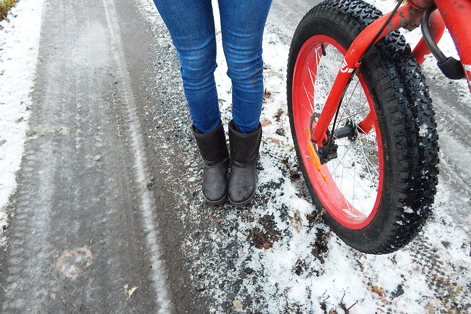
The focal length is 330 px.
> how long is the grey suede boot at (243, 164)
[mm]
It's 290 millimetres long.
